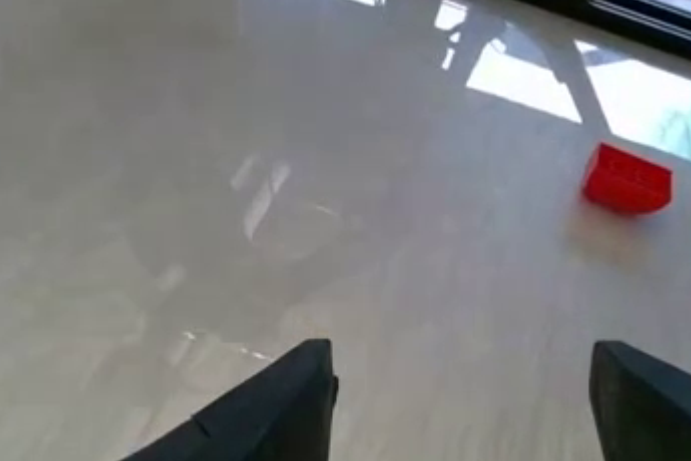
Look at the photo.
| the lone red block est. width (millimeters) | 51 |
